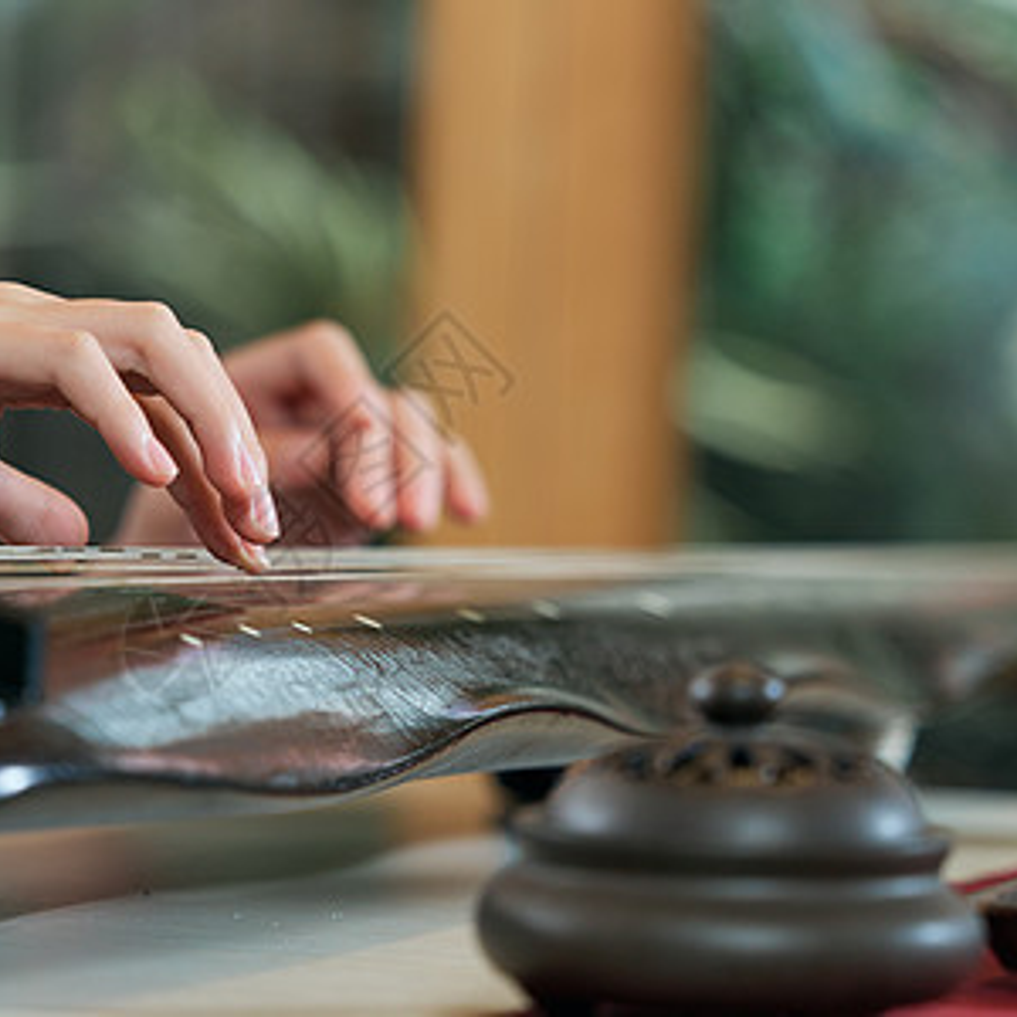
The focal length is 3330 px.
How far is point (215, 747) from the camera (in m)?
0.710
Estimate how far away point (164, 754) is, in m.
0.695
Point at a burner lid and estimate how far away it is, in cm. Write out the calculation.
Position in the image: (737, 798)
Opposite edges: (530, 815), (916, 805)
Apparent size = √((916 − 530)² + (815 − 805)²) = 386 px
Physical size ≈ 7.8 cm
Depth = focal length × physical size ÷ apparent size = 3330 × 7.8 ÷ 386 = 67.3 cm
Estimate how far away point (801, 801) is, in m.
0.668
